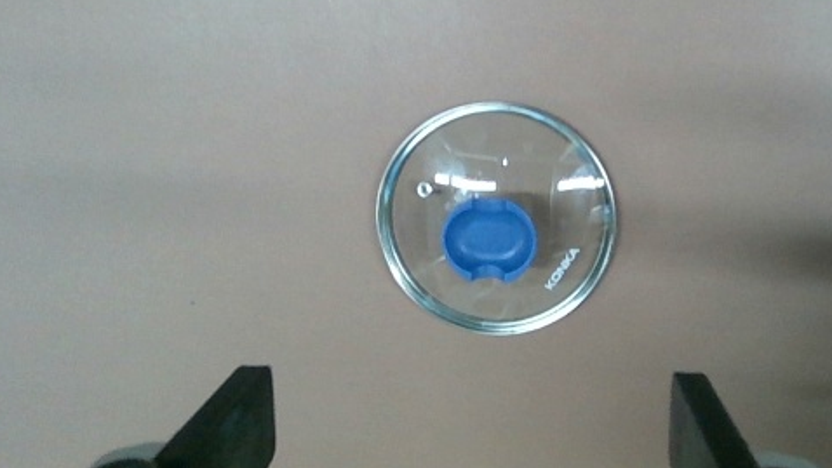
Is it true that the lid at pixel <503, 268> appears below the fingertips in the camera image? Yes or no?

no

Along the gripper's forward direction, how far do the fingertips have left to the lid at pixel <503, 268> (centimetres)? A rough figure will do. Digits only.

28

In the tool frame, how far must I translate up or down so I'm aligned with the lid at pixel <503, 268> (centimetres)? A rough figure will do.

4 down

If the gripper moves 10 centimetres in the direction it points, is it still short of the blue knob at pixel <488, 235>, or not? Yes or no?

yes

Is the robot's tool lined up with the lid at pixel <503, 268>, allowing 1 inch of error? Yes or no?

no

